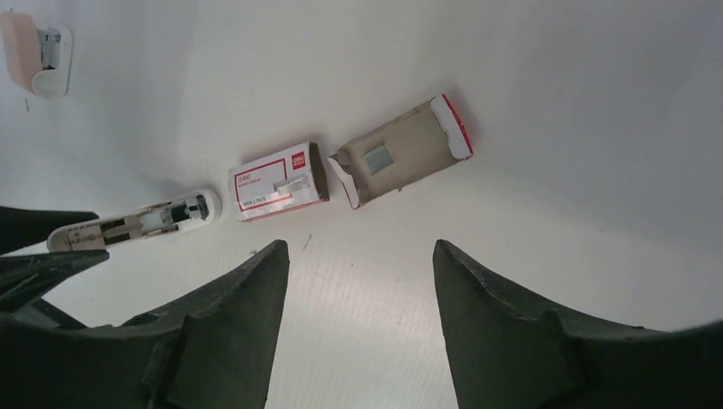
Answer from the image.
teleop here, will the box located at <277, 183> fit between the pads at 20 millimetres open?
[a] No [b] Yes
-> [a]
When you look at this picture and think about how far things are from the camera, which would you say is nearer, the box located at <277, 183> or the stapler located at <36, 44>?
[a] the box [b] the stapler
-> [a]
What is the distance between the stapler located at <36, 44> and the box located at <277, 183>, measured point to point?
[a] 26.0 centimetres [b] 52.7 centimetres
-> [a]
